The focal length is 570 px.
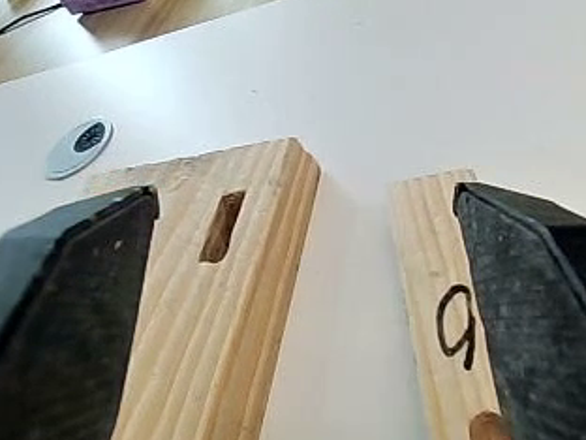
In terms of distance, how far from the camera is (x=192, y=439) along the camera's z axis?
180mm

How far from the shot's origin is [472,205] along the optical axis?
9.7 centimetres

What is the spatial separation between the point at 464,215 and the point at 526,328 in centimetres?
3.0

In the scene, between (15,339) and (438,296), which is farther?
(438,296)

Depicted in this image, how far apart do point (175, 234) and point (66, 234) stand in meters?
0.172

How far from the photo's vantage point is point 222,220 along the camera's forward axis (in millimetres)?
240

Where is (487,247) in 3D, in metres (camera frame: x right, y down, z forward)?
(0.031, 0.004, 0.091)

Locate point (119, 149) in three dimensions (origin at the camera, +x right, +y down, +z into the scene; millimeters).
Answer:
(-117, -48, 383)

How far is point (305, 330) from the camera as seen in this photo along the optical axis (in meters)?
0.219

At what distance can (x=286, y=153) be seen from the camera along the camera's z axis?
250mm

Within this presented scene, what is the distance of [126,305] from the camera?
0.089 meters

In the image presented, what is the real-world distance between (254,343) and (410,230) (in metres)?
0.070

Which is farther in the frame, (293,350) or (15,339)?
(293,350)

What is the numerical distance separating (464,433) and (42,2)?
770 millimetres

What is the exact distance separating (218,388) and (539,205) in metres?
0.134

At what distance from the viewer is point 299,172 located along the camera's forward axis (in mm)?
253

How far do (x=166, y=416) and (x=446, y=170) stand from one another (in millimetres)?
144

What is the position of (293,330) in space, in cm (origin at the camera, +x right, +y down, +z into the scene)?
(0.0, 4.2, 22.1)

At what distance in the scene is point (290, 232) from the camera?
0.782 feet

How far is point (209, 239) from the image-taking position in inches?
9.21
